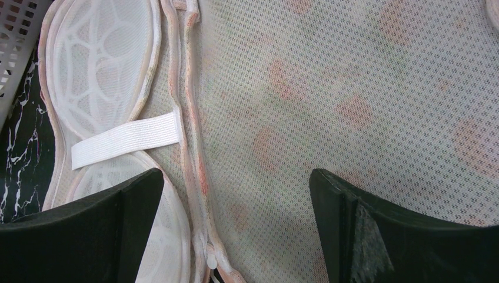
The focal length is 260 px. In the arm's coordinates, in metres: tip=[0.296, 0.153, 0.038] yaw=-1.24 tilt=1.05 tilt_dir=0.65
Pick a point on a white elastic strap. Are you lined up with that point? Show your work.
White elastic strap: at (151, 132)
Where the gripper would land if it went straight down: (255, 172)
Offset right in the image ≈ -0.069 m
Offset up in the image ≈ 0.029 m
Image right, in the arm's axes = (cos(yaw), sin(yaw)) = (cos(-1.24), sin(-1.24)) = (0.325, -0.946)
Image up, in the arm's axes = (-sin(yaw), cos(yaw)) = (0.946, 0.325)
Move = offset right × image right + offset up × image up = -0.069 × (0.325, -0.946) + 0.029 × (0.946, 0.325) = (0.005, 0.075) m
New position = tip + move = (0.296, 0.153) + (0.005, 0.075) = (0.301, 0.228) m
Length of the move = √(0.005² + 0.075²) = 0.075 m
Lined up (within 0.02 m)? 0.075 ≥ 0.02, so no
